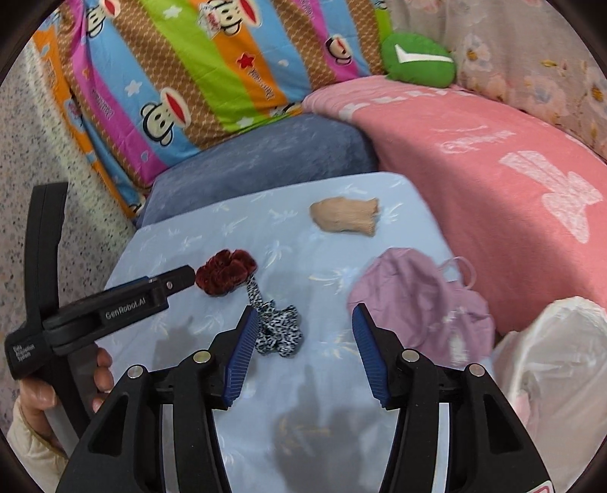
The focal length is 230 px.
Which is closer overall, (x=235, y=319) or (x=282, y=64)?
(x=235, y=319)

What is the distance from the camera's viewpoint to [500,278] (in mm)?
288

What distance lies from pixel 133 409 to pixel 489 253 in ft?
1.47

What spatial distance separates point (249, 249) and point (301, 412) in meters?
0.23

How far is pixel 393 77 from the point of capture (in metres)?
0.80

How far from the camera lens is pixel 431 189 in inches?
16.10

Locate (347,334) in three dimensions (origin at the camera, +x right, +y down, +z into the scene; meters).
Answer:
(0.042, 0.079, 0.222)

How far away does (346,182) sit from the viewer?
400mm

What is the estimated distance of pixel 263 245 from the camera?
337 millimetres

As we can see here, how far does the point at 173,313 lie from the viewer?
292 mm

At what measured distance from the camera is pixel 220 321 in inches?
10.48

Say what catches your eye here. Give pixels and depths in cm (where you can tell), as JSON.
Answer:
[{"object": "black-and-white spotted scrunchie", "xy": [277, 329], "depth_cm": 21.9}, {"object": "green plush", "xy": [417, 58]}, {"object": "striped monkey-print pillow", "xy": [197, 65]}, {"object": "red scrunchie", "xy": [227, 270], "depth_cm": 28.4}, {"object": "white plastic bag", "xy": [549, 360]}, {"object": "purple cloth", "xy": [420, 299], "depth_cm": 18.1}]

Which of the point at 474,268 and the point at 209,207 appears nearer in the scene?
the point at 474,268

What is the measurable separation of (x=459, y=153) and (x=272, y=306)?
393 mm

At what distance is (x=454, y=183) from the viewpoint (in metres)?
0.34

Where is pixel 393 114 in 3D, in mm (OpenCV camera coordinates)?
(223, -352, 483)

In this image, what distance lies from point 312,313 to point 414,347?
0.11 meters

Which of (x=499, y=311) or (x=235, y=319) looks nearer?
(x=235, y=319)
